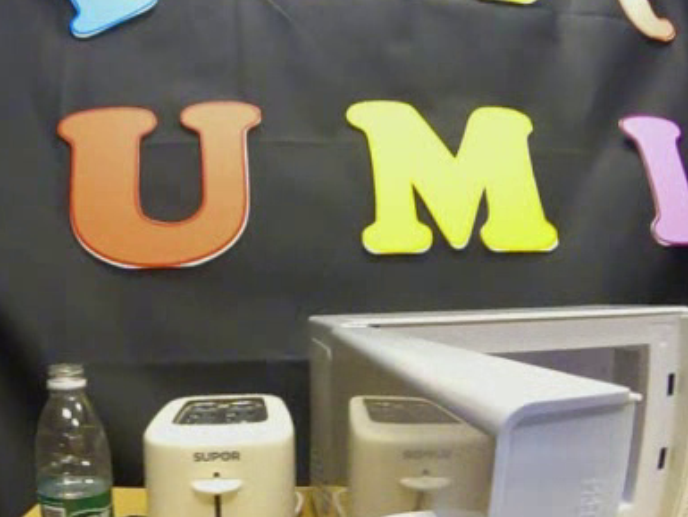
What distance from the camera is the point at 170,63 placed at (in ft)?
2.805

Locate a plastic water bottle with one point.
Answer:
(77, 489)

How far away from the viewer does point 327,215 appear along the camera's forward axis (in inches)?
33.53

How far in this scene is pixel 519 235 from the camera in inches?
35.31

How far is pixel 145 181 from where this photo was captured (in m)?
0.805

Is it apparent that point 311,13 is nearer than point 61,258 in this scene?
No

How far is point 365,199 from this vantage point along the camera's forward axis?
87.0cm

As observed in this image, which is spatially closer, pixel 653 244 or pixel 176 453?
pixel 176 453

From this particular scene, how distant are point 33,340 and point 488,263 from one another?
69.5cm

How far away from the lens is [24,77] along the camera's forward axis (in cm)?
78.2

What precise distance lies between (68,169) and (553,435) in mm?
831

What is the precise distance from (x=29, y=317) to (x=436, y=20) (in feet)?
2.958

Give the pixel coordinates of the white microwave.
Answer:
(685, 415)

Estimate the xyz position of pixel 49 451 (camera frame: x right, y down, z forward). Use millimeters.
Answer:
(-216, 161, 360)

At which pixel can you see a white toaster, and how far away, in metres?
(220, 496), 0.376 metres

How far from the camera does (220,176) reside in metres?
0.830

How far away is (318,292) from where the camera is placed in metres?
0.822

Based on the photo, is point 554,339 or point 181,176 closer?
point 554,339

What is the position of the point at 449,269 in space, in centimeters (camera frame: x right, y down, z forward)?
(16.3, 1.5, 86.7)

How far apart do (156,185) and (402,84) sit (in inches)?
17.73
